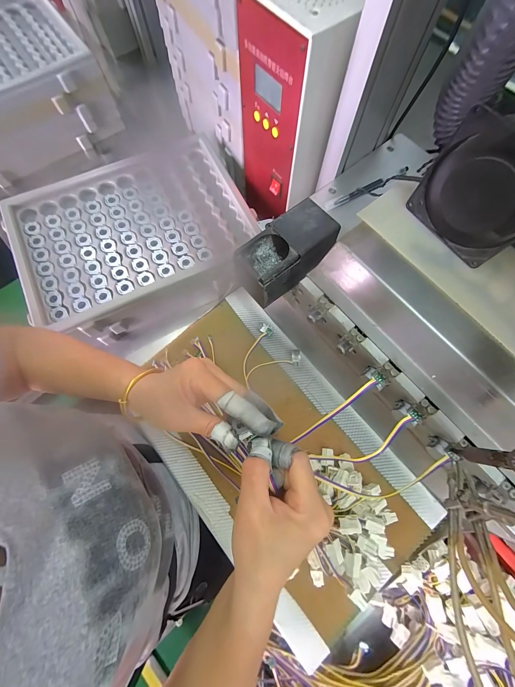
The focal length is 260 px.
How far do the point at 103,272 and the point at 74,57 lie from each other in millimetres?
450

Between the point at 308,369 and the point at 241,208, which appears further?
the point at 241,208

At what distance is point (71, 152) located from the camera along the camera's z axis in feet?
1.964

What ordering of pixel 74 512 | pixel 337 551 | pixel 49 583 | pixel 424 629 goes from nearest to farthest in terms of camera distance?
pixel 49 583, pixel 74 512, pixel 337 551, pixel 424 629

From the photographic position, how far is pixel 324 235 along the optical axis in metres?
0.277

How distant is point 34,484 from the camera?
19.1 centimetres

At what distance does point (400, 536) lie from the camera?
357 millimetres

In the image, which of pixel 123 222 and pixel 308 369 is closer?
pixel 308 369

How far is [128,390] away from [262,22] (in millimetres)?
398

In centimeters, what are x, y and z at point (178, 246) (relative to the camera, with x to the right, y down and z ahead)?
(-13.7, -16.9, 45.4)

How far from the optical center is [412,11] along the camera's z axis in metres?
0.252

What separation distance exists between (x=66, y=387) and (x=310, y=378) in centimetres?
32.3

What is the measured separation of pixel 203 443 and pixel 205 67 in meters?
0.604

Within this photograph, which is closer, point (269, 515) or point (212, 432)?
point (269, 515)

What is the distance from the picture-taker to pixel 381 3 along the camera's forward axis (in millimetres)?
231

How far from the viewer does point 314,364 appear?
0.419 m

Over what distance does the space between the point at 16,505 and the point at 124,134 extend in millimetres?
778

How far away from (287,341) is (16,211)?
21.14 inches

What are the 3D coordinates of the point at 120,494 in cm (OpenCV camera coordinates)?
(-11.7, 12.9, 22.4)

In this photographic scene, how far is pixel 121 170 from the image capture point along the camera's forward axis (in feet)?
1.640

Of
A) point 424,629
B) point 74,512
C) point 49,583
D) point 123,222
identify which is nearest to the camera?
point 49,583

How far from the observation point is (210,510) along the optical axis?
36.7 centimetres

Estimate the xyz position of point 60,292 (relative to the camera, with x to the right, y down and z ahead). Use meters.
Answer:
(-0.320, -0.083, 0.426)
